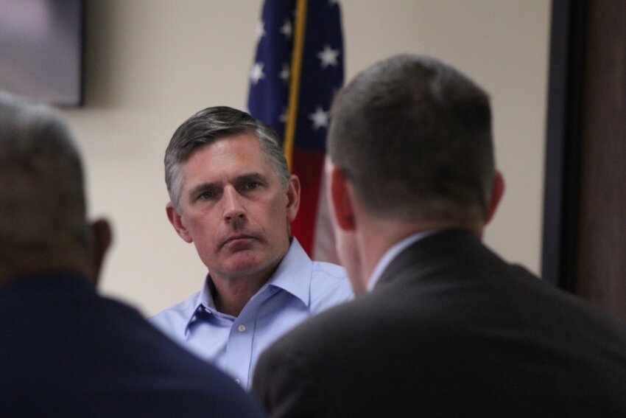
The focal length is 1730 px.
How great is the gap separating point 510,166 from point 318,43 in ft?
2.76

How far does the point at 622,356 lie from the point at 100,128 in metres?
6.19

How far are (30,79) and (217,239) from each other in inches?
164

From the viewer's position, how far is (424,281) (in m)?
2.19

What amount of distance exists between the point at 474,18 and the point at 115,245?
98.4 inches

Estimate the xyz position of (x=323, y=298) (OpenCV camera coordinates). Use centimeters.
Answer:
(3, 23, 437)

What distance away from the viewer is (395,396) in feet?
6.63

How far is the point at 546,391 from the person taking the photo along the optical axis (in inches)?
81.5

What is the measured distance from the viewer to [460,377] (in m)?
2.04

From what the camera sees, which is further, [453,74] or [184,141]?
[184,141]

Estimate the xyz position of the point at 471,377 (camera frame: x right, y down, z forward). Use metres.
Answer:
(0.19, 0.20, 2.04)

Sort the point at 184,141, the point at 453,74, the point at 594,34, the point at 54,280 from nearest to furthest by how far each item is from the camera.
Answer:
the point at 54,280, the point at 453,74, the point at 184,141, the point at 594,34

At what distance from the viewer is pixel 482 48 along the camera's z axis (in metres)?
6.49

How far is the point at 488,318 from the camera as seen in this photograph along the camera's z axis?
6.93ft

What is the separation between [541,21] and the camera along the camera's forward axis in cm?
632

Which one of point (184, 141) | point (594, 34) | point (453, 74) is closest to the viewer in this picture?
point (453, 74)

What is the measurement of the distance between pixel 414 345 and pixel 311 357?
0.41ft

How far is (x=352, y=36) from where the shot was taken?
23.0 feet

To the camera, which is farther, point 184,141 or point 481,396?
point 184,141

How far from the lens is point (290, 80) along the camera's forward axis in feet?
20.6

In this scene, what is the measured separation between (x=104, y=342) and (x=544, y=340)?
614 millimetres

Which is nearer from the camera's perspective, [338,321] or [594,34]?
[338,321]

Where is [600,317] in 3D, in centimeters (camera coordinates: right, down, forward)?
(39, 15, 231)
